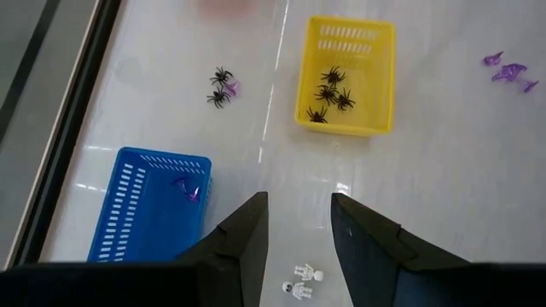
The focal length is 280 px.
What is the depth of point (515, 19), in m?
0.408
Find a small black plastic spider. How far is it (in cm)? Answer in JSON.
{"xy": [218, 97], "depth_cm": 39.5}
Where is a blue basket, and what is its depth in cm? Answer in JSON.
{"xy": [150, 221], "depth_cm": 35.7}
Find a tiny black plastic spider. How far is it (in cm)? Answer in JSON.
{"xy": [313, 115], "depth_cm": 38.1}
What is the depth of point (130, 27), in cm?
43.5
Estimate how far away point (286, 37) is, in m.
0.418
